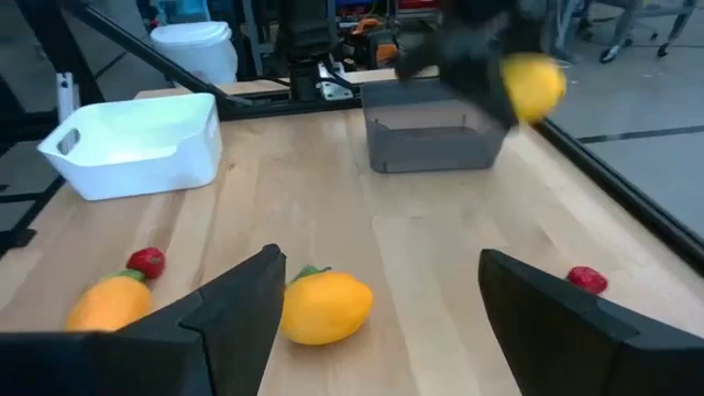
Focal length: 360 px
the yellow fruit at (x=328, y=300) approach depth from the jaw tips ... 13.9 centimeters
delta to the orange-yellow fruit at (x=113, y=304) (gripper frame) ... 20.7 centimeters to the left; 12.4 centimeters down; 14.3 centimeters forward
the yellow fruit at (x=328, y=300) horizontal offset from tool tip ... 3.1 centimeters to the left
Wrist-cam up/down from the tool axis toward the yellow fruit at (x=328, y=300) ... down
